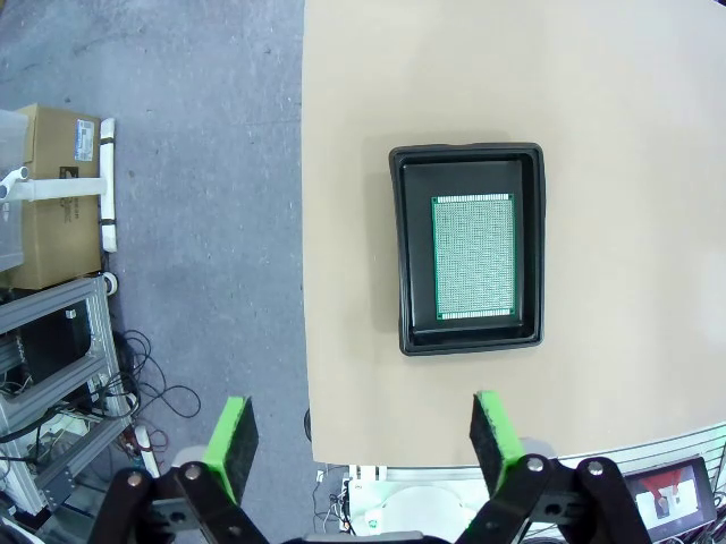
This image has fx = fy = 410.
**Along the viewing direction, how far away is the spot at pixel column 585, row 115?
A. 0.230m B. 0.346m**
B

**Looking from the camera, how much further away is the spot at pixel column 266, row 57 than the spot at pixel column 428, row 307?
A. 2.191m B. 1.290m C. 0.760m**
C

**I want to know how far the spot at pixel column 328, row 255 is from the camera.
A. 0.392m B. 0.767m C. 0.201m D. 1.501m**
A

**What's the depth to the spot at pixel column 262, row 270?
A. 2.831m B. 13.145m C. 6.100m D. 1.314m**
D

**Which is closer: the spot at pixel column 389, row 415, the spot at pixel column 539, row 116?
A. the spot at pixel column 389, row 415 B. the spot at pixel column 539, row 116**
B

